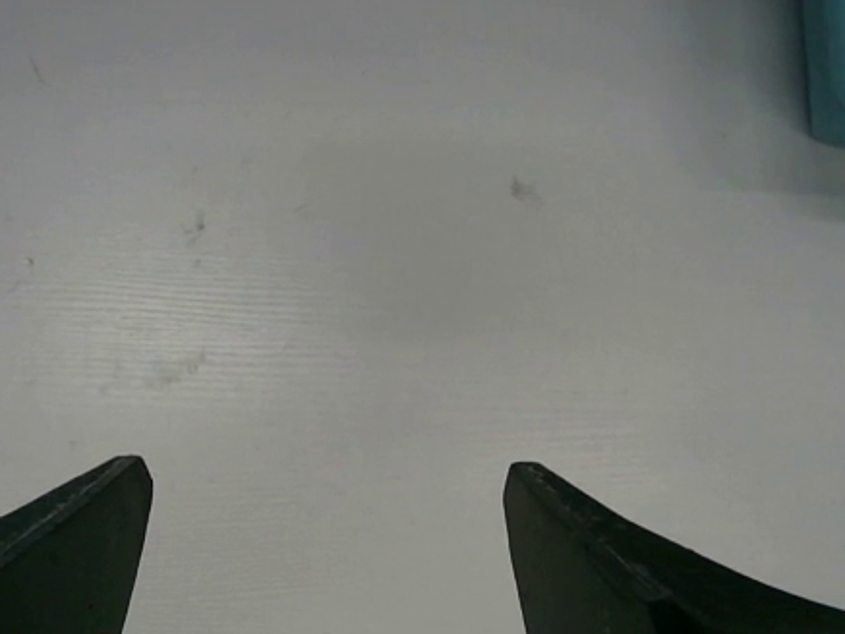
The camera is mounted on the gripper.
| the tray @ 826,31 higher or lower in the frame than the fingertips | higher |
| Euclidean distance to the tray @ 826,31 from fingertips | 414 mm |
